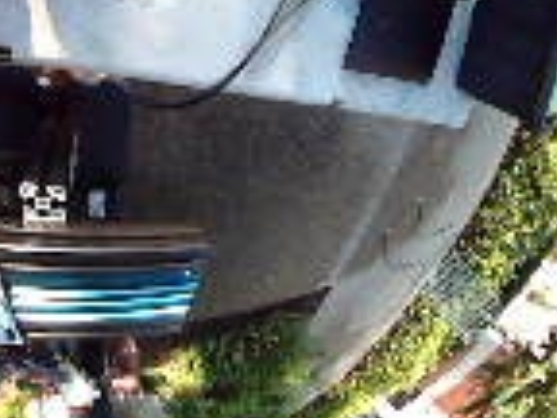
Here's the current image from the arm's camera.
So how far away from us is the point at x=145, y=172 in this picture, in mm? 1000 millimetres
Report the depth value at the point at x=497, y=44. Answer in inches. 24.3 inches
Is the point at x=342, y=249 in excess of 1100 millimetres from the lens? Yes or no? Yes
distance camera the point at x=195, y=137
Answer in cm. 101.0 centimetres
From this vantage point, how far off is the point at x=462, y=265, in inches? 157.9 inches
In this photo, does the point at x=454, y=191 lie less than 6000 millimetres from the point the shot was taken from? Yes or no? Yes
